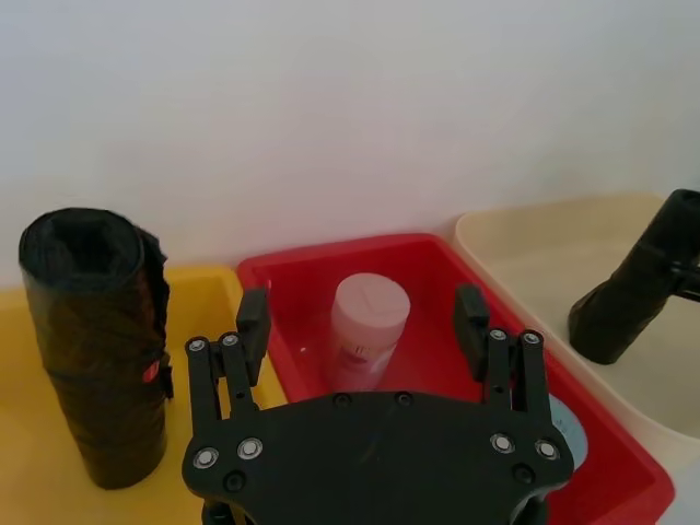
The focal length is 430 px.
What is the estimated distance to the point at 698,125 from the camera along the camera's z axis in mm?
555

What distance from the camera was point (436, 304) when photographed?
0.404 meters

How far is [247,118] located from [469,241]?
26.8 centimetres

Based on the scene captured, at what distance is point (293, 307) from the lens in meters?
0.355

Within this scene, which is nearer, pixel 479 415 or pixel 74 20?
pixel 479 415

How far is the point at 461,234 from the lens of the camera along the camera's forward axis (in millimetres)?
425

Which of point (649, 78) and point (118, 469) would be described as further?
point (649, 78)

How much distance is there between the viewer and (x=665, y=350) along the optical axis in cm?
46.5

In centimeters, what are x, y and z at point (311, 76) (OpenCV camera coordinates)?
(-2.3, -11.2, 25.5)

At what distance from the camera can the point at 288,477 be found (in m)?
0.097

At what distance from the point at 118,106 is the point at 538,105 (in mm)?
337

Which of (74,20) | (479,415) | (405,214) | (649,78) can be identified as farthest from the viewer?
(649,78)

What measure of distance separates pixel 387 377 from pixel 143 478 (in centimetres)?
18.5

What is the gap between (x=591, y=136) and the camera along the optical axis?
457mm

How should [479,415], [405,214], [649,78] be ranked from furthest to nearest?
1. [649,78]
2. [405,214]
3. [479,415]

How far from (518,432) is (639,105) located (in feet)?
1.639

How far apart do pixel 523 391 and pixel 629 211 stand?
1.883 feet

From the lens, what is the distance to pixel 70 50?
189 mm

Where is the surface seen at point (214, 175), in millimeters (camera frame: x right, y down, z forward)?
(-81, -53, 259)

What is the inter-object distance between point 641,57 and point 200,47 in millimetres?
421

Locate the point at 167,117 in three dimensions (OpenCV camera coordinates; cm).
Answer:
(-9.6, -7.8, 22.7)

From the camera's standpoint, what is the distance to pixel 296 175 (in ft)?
0.957

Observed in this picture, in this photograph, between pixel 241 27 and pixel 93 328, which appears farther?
pixel 241 27
